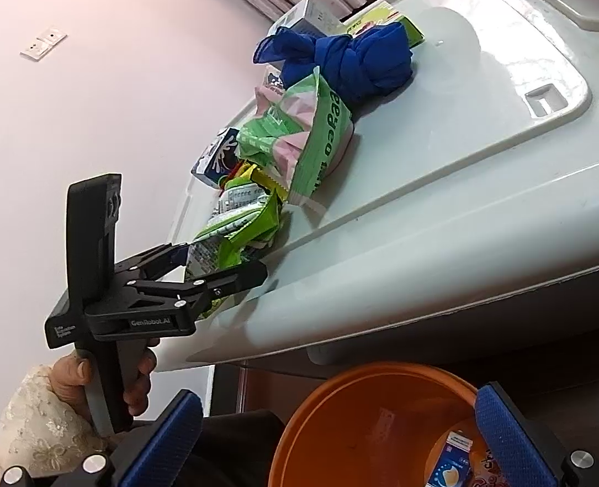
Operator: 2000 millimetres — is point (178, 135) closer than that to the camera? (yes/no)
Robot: yes
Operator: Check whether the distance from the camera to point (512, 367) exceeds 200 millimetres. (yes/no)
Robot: yes
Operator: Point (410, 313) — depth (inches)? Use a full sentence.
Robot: Relative to the camera, point (410, 313) sits at a depth of 6.1 inches.
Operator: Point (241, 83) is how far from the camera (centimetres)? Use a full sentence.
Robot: The distance between the lens and point (241, 83) is 133.5 centimetres.
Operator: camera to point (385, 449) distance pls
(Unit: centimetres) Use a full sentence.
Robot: Along the camera's viewing axis, point (385, 449) is 34.7 centimetres out.
